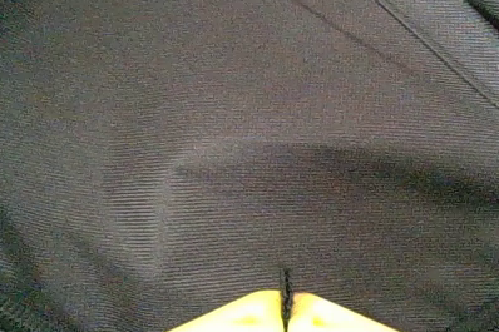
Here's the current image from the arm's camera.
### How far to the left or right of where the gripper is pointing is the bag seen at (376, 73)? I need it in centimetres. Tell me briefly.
For the bag seen at (376, 73): 3.1 centimetres right.

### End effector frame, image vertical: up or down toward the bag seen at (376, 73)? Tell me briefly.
Up, as the camera sees it.

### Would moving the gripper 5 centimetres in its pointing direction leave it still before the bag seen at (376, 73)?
Yes

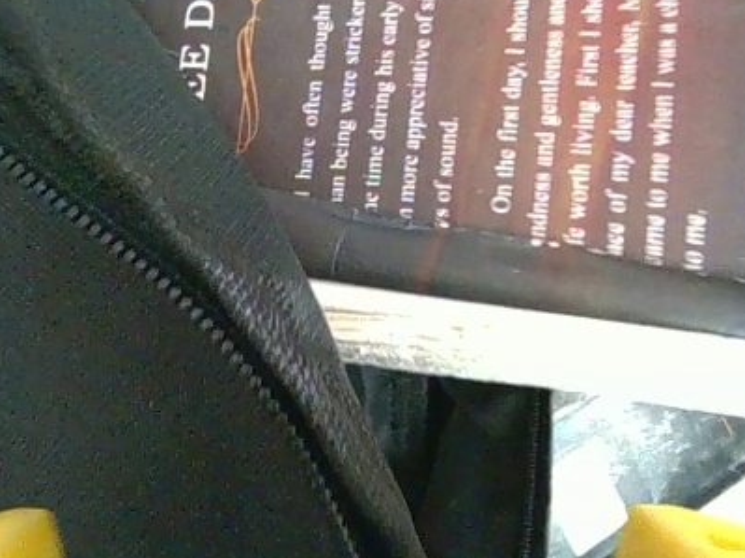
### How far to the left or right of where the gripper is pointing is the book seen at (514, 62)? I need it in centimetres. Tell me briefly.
For the book seen at (514, 62): 3.3 centimetres right.

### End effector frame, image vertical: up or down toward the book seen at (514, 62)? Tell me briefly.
Up, as the camera sees it.

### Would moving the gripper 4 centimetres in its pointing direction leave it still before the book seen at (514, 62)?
Yes

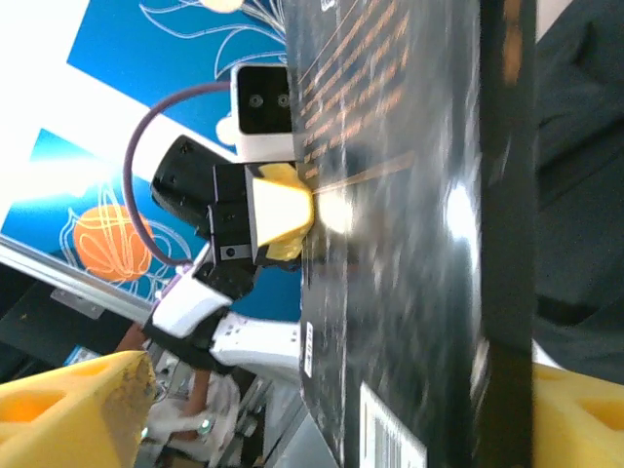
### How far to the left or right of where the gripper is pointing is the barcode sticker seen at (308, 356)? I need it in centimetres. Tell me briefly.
For the barcode sticker seen at (308, 356): 0.3 centimetres left.

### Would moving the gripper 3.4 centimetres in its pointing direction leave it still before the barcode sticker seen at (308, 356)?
Yes

